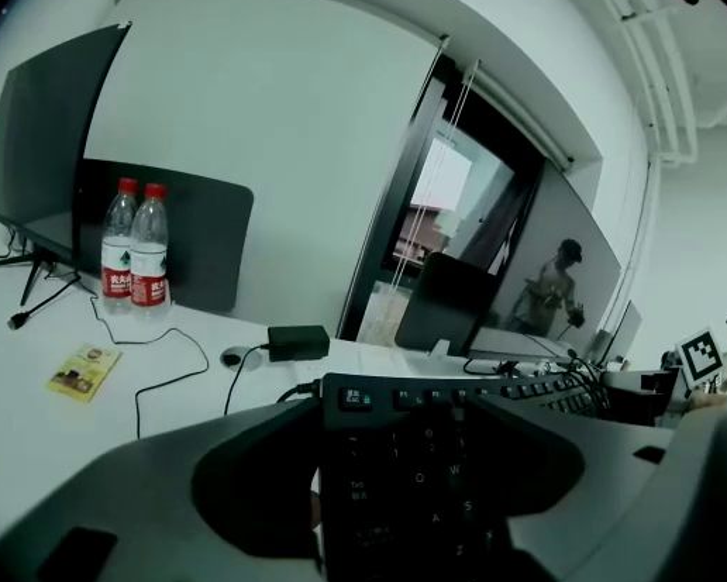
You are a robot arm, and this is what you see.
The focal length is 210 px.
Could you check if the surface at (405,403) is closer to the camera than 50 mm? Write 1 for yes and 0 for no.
0
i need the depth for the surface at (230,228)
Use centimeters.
33.7
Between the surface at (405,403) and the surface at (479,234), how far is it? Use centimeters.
100.0
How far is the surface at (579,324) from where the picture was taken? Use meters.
0.407
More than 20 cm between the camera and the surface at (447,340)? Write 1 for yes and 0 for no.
1
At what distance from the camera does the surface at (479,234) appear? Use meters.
0.890
